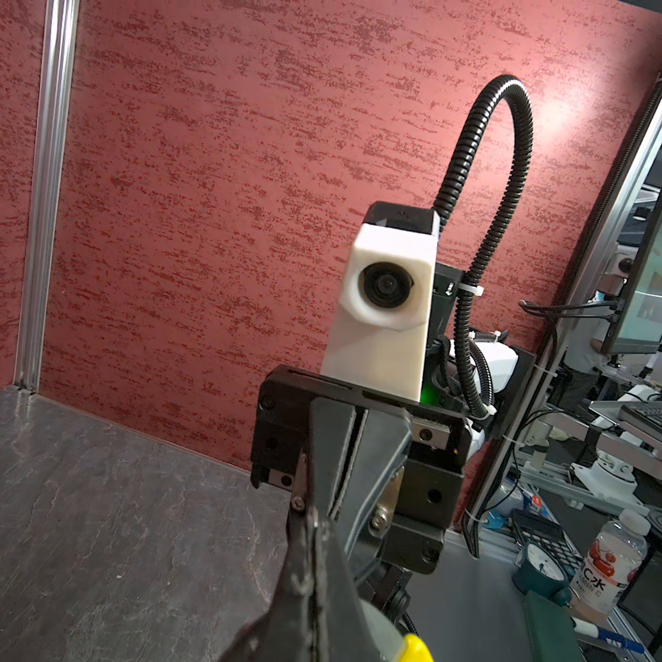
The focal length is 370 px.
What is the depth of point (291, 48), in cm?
65.2
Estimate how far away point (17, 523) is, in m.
0.520
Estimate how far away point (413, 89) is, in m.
0.645
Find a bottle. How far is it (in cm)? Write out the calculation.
Position in the image: (614, 557)
Edges: (579, 617), (640, 515)
Size in pixels = √((640 − 579)² + (617 − 515)²) = 119 px
Physical size ≈ 20.3 cm
Depth = focal length × physical size / size in pixels = 370 × 20.3 / 119 = 63.1 cm
